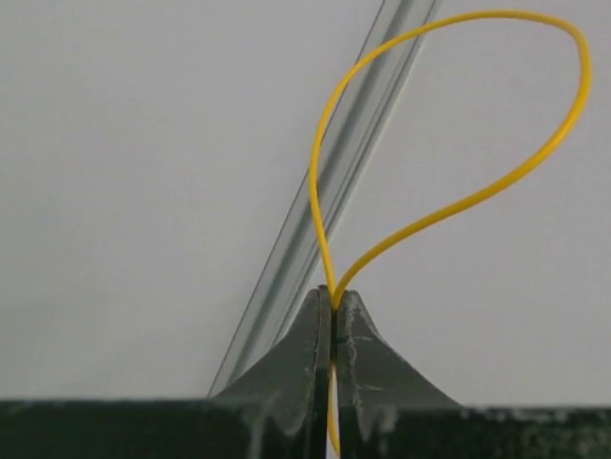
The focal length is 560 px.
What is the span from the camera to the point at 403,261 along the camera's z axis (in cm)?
44.0

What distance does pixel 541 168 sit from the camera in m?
0.40

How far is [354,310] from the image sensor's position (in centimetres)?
12.8

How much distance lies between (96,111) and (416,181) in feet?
0.78

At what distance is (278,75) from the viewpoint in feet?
1.32

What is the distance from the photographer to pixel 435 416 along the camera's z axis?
0.111 feet

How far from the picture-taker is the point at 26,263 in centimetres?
43.9

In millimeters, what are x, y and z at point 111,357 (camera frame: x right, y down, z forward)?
(-160, 106, 471)

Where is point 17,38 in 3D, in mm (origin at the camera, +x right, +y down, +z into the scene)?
(-192, -128, 388)

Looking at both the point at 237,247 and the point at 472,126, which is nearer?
the point at 472,126

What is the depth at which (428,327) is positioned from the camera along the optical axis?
0.44 metres

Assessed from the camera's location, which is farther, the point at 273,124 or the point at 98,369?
the point at 98,369

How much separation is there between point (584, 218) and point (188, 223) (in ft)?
0.96

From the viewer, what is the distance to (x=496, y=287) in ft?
1.36

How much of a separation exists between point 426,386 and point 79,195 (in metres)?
0.39

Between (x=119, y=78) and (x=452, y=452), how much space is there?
0.41 m

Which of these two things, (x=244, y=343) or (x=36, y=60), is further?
(x=244, y=343)
